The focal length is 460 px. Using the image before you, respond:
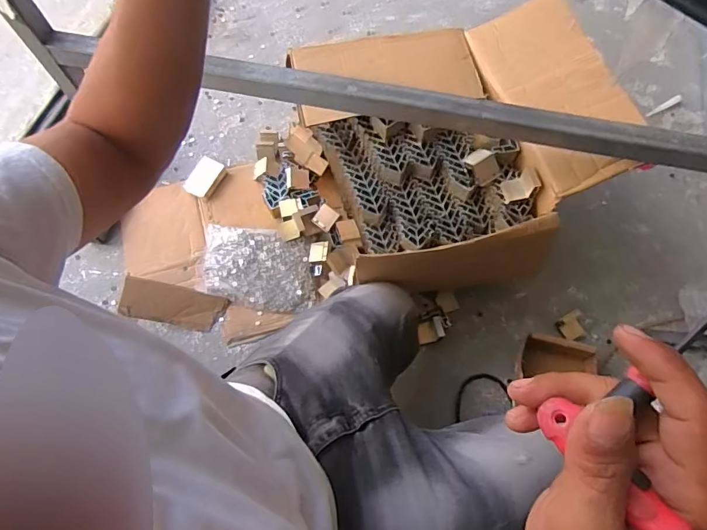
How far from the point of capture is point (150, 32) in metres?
0.34

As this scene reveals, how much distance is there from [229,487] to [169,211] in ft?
2.75

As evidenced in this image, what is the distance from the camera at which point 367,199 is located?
858 millimetres

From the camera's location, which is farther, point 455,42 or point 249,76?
point 455,42

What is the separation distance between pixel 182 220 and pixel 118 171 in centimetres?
65.4

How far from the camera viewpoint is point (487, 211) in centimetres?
85.2

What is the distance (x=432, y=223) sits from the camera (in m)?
0.84

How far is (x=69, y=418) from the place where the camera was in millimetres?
245

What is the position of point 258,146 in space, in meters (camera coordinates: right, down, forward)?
(-0.212, -0.265, 1.032)

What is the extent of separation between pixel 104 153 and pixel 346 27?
3.445ft

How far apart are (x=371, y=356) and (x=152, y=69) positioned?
446mm

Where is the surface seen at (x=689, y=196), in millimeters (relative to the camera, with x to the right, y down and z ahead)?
(740, -150, 1017)

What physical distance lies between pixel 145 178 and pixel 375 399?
15.34 inches

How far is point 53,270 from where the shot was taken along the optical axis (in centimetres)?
32.1

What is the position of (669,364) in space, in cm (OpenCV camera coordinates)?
(12.7, 4.0, 18.6)

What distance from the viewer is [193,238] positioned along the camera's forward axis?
39.89 inches

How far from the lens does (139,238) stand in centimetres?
101.1

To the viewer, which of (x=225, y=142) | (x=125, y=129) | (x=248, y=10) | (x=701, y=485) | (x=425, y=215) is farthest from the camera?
(x=248, y=10)

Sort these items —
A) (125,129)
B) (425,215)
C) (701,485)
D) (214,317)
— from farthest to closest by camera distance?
1. (214,317)
2. (425,215)
3. (125,129)
4. (701,485)

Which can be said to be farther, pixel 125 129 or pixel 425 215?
pixel 425 215

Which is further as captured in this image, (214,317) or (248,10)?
(248,10)

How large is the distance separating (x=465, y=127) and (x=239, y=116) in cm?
63.6

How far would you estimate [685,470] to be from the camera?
0.19 metres
